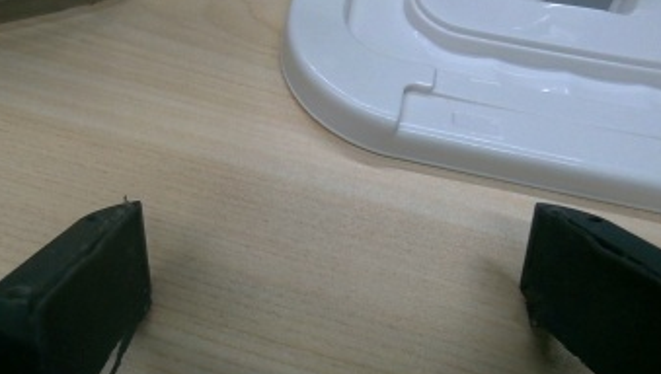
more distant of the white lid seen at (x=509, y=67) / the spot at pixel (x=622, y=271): white lid seen at (x=509, y=67)
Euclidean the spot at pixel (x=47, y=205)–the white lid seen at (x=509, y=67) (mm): 133
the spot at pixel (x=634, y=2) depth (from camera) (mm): 135
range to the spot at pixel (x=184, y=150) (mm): 114
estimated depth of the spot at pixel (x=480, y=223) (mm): 110
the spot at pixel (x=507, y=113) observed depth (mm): 114
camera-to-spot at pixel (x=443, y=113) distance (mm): 112
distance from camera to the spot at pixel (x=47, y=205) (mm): 104
